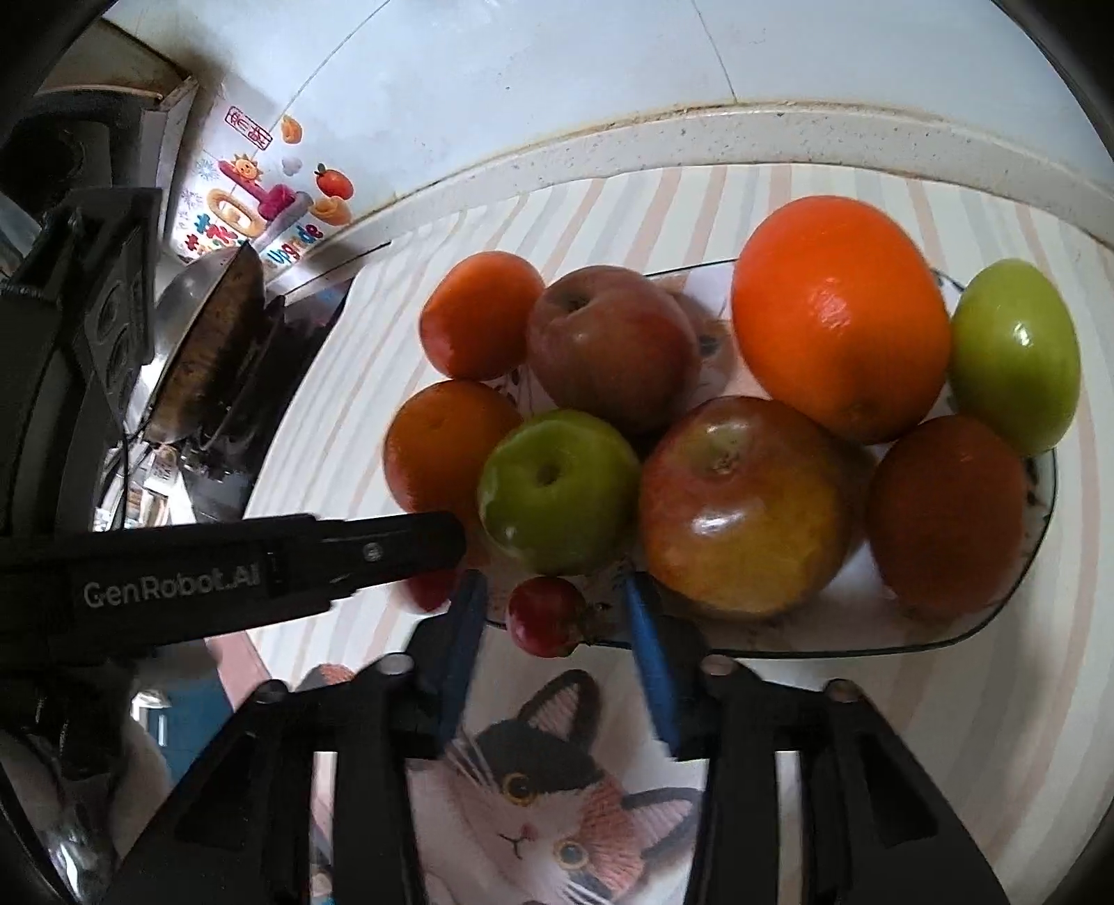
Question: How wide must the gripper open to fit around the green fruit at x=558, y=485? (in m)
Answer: 0.047m

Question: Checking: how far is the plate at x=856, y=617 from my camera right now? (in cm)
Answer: 11.1cm

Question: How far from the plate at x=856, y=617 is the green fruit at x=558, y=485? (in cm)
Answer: 10.9cm

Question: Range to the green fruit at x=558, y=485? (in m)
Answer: 0.121m

